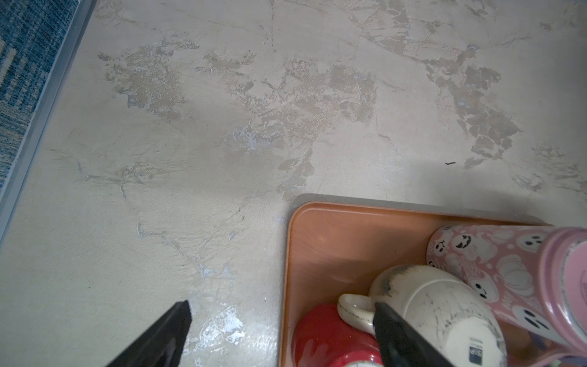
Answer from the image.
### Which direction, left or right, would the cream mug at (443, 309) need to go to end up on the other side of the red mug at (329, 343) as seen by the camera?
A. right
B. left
B. left

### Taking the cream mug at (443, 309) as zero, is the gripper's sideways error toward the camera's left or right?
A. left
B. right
A. left

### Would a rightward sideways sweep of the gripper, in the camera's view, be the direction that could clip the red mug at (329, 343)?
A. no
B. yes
B. yes

